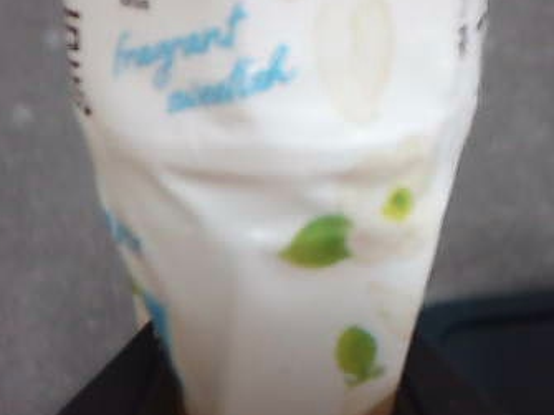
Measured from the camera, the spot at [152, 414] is 9.3 cm away.
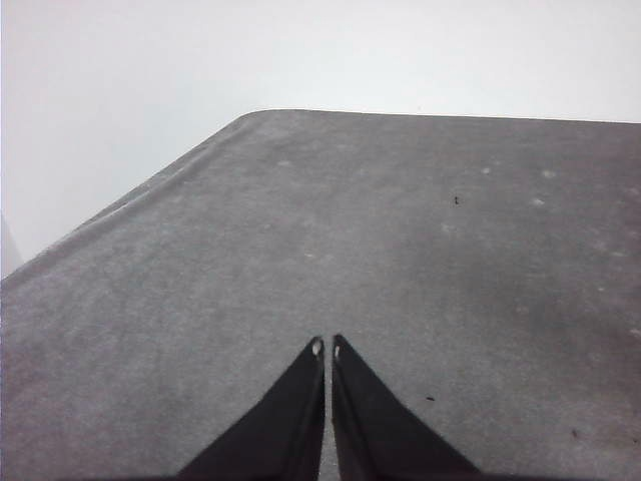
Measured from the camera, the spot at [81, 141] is 84.4 cm away.
